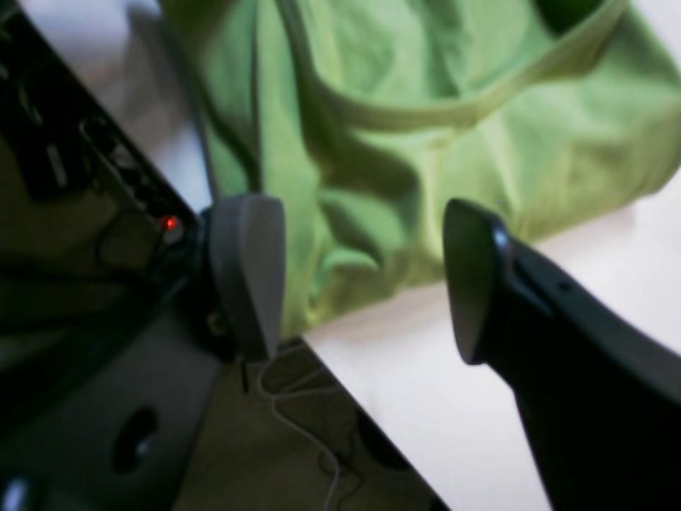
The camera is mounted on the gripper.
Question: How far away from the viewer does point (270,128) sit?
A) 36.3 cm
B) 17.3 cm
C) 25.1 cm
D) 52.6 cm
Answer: B)

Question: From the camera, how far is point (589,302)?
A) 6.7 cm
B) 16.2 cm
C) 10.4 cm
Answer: A)

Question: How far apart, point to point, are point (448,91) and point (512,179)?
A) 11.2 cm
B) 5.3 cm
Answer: B)

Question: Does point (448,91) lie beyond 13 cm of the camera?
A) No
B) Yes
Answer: B)

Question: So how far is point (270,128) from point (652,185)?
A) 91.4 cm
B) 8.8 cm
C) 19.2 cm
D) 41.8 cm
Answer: C)

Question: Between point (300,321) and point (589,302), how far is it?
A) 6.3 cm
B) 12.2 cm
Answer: B)

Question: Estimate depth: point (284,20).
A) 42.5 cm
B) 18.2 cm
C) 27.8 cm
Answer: B)

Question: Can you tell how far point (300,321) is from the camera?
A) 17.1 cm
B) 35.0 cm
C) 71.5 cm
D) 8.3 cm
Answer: A)

